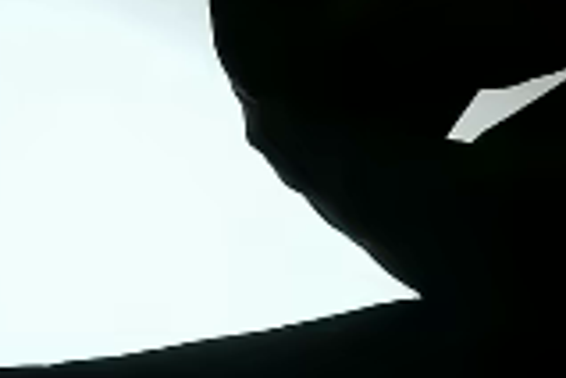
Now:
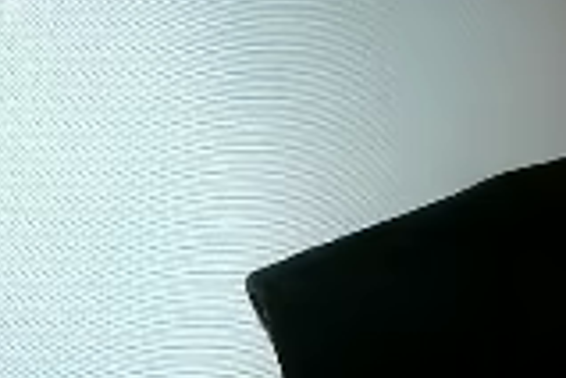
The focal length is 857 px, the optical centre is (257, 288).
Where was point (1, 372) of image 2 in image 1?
out of view
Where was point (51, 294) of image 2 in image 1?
out of view
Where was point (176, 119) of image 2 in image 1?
out of view
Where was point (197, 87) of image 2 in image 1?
out of view
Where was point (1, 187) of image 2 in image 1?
out of view
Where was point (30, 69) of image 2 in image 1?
out of view
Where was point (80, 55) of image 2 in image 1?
out of view
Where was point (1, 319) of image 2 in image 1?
out of view
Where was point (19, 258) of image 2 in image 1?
out of view
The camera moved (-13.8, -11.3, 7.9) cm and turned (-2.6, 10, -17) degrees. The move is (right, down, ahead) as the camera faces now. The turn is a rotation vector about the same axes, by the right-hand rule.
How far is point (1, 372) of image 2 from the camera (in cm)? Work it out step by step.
In image 1: out of view, so can't triangulate
Depth by eye: about 18.4 cm
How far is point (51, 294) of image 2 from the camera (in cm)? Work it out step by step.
In image 1: out of view, so can't triangulate
Depth by eye: about 18.7 cm
